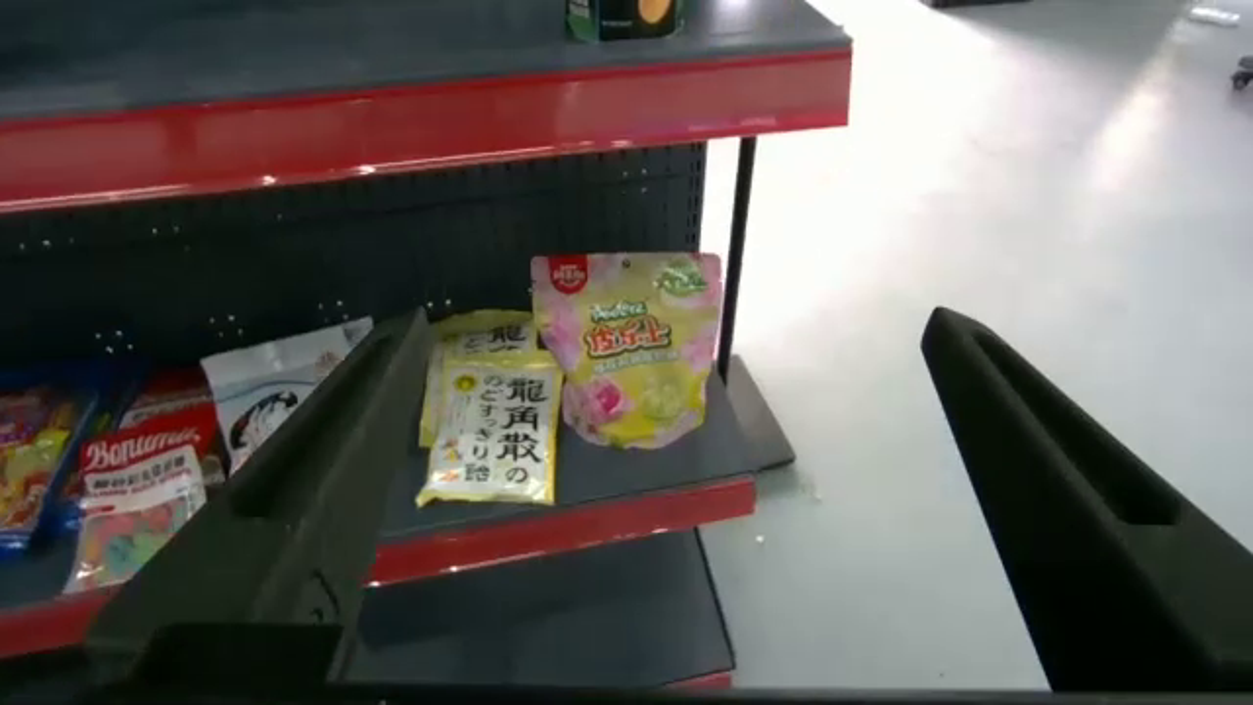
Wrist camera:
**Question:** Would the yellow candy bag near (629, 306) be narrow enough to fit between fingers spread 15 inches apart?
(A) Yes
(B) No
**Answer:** (A)

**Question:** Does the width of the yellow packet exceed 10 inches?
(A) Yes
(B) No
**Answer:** (B)

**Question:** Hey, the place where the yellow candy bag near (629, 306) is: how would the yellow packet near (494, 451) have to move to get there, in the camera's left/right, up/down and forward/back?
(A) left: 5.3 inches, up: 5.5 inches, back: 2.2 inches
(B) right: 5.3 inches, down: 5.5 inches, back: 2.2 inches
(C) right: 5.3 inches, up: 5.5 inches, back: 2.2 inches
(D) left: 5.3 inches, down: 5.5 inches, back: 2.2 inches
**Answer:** (C)

